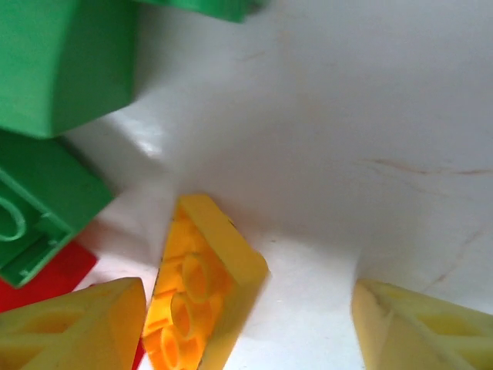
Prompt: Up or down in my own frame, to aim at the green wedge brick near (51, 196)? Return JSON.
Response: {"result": "up"}

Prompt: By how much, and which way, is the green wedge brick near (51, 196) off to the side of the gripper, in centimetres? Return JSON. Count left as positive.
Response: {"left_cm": 4.8}

